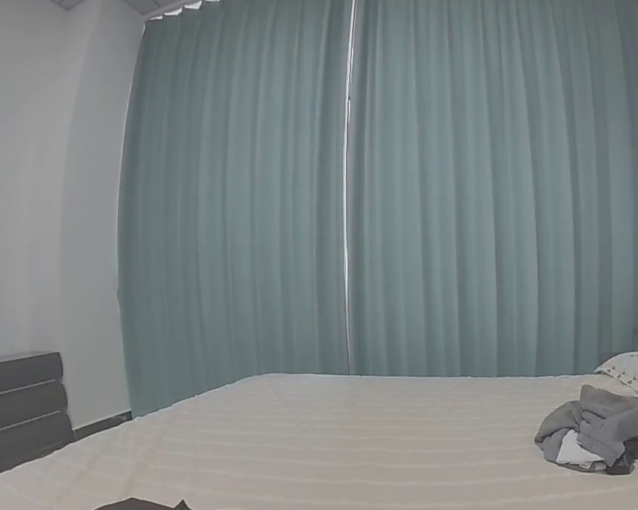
Query: Say the depth of the surface at [208, 460]. Roughly is fine.
Result: approx. 0.8 m
Query: Estimate how far the surface at [467, 453] lies from the surface at [387, 322] in the physical scene. Roughly is fine.
Result: approx. 1.3 m
Query: Which one's further back, the surface at [212, 118] or the surface at [467, 453]?
Result: the surface at [212, 118]
Query: For the surface at [387, 322] and the surface at [138, 54], whose distance to the camera is larger?
Result: the surface at [138, 54]
